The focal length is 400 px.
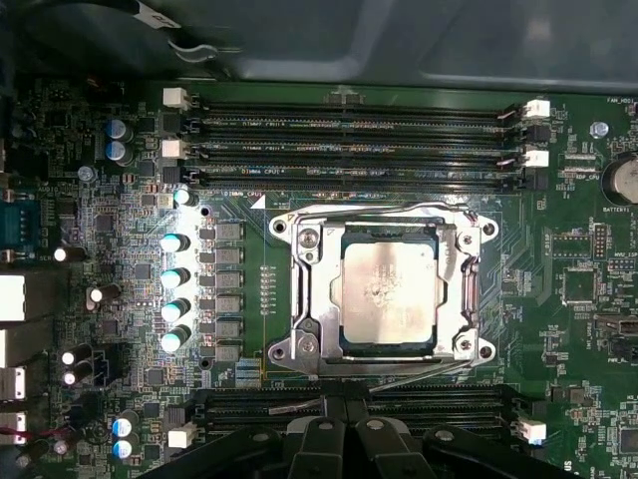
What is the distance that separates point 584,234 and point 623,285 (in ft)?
0.105

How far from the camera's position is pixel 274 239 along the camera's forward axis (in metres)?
0.175

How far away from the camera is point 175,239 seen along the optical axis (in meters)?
0.164

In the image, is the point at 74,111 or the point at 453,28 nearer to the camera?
the point at 453,28

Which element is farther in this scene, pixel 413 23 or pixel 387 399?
pixel 387 399

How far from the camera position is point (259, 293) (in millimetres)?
175

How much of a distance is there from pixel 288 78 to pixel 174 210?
0.077 m

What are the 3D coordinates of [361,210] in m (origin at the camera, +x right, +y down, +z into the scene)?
(0.019, -0.015, 0.175)

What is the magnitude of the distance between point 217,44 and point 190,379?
0.459 feet

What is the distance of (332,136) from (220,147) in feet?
0.160

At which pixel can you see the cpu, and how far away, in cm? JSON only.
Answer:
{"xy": [388, 288], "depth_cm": 17.1}

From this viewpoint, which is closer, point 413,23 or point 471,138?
point 413,23

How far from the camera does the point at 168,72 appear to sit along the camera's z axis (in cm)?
16.6

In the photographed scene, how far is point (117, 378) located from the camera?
0.170 metres

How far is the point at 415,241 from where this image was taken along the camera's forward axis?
17.3 centimetres

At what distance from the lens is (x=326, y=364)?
176 millimetres

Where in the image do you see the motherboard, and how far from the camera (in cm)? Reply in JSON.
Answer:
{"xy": [249, 299], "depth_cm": 17.5}

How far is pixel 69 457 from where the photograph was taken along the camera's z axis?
172mm

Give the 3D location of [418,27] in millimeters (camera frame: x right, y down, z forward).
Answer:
(34, -73, 132)
